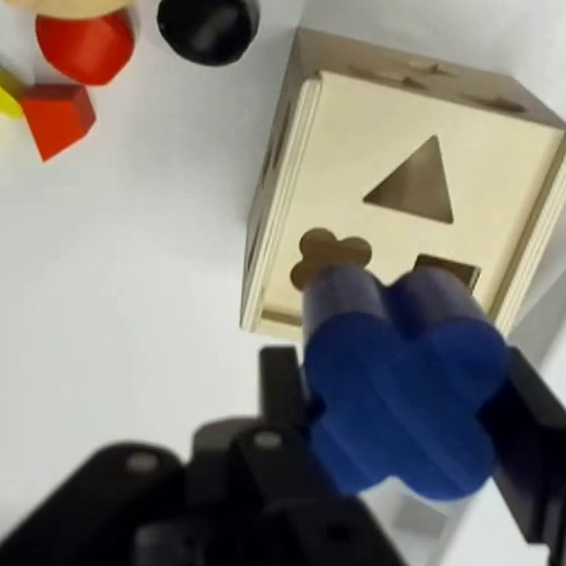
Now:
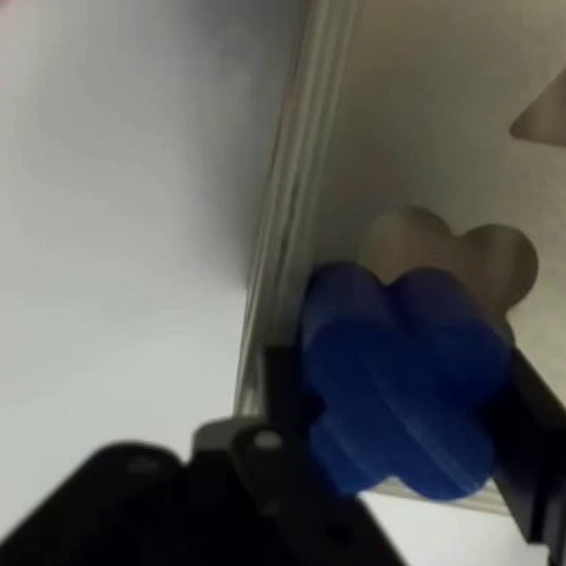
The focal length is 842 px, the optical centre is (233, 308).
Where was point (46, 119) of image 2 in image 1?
[132, 135]
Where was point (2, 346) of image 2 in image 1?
[100, 256]
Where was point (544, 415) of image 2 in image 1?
on the gripper
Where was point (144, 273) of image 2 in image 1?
[182, 220]
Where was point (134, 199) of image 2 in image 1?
[179, 180]
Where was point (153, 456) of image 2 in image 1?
on the gripper
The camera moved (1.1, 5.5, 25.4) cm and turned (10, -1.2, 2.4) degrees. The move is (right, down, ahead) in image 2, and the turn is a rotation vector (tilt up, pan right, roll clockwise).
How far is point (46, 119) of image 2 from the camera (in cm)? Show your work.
Same point in image 1: (132, 135)
Lens distortion: small
Without the rotation = (132, 135) rotated by (-10, 1.2, -2.4) degrees = (148, 288)
Parallax in y = 288 - 119 = 169 px
Pixels from centre = 288 - 308 = -20 px
Depth = (focal length · move down - pixels from centre · move ahead) / parallax = (842 · 5.5 - (-20) · 25.4) / 169 = (4631 - (-508)) / 169 = 5139 / 169 = 30.4 cm
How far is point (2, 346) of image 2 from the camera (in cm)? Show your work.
Same point in image 1: (100, 256)
Lens distortion: small
Without the rotation = (100, 256) rotated by (-10, 1.2, -2.4) degrees = (118, 409)
Parallax in x = 118 - 2 = 116 px
Pixels from centre = 118 - 233 = -115 px
Depth = (focal length · move right - pixels from centre · move ahead) / parallax = (842 · 1.1 - (-115) · 25.4) / 116 = (926.2 - (-2921)) / 116 = 3847.2 / 116 = 33.2 cm
